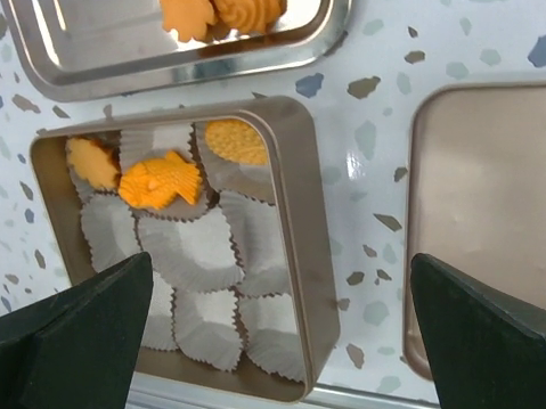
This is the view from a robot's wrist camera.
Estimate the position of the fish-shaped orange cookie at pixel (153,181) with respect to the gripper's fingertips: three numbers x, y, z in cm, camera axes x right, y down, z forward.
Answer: (-8.7, -3.8, 15.3)
